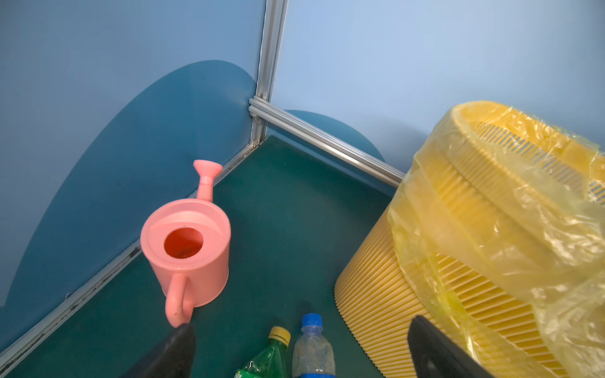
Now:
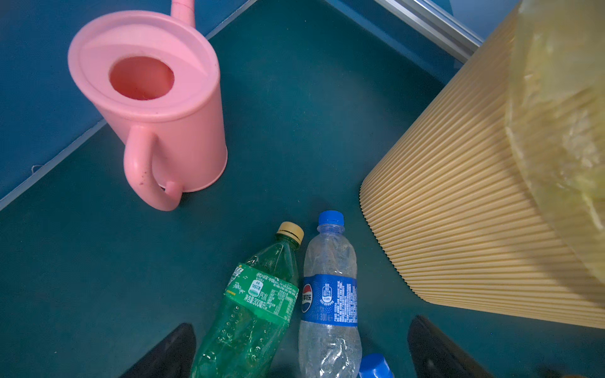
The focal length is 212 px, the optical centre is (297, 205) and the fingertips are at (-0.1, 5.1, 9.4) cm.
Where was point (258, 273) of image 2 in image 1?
[254, 377]
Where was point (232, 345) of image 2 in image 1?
out of view
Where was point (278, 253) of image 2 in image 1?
[270, 356]
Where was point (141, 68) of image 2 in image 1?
[182, 234]
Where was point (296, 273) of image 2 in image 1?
[285, 374]
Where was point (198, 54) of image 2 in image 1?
[217, 222]
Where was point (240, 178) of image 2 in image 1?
[237, 289]
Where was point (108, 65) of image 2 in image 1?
[164, 238]
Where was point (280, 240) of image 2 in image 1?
[271, 344]
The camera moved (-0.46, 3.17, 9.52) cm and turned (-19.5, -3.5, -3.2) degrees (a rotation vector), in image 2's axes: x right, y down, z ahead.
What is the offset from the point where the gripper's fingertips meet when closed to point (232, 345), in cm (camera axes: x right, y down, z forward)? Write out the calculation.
In image 1: out of view, so can't triangulate
Depth by eye ≈ 17.5 cm
Right of the camera ≈ -5.4 cm
Down from the camera ≈ 10.7 cm
From the fingertips = (right, down, depth) - fingertips = (-5.4, 10.7, 17.5) - (-0.1, 5.1, 9.4) = (-5.3, 5.6, 8.1) cm
Between the fingers? no
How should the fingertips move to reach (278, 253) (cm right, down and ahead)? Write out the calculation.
In image 1: (270, 356)
Lens distortion: small, but non-square pixels can throw off triangulation
Depth by eye ≈ 22.0 cm
Right of the camera ≈ -2.0 cm
Down from the camera ≈ 4.6 cm
From the fingertips = (right, down, depth) - fingertips = (-2.0, 4.6, 22.0) - (-0.1, 5.1, 9.4) = (-1.9, -0.5, 12.6) cm
Between the fingers? no
